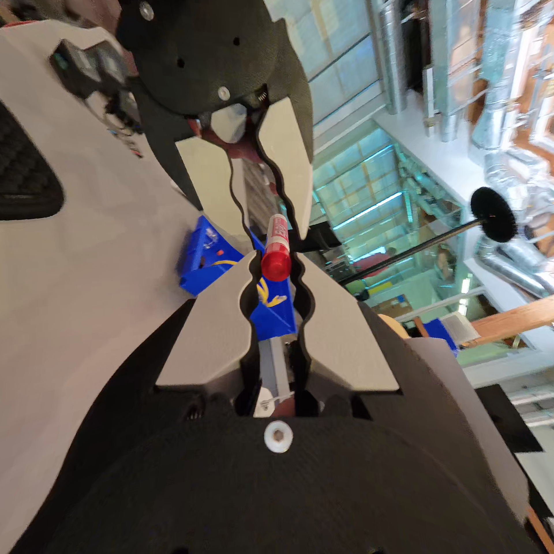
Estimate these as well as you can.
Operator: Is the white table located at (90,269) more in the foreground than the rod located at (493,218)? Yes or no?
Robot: yes
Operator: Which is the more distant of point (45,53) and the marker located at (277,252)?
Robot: point (45,53)
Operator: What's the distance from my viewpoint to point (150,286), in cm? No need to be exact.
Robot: About 38 cm.
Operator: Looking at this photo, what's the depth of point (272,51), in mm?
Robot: It's roughly 124 mm from the lens.
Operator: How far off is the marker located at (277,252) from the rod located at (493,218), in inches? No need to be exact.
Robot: About 80 in.
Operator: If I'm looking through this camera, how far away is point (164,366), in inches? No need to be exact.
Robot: 3 in.
